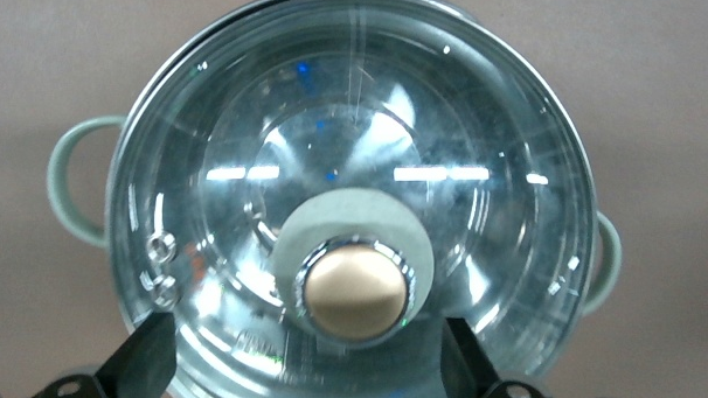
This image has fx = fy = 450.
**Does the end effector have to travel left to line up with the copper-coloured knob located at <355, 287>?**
nope

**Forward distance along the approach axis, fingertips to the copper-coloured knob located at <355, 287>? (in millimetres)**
9 millimetres

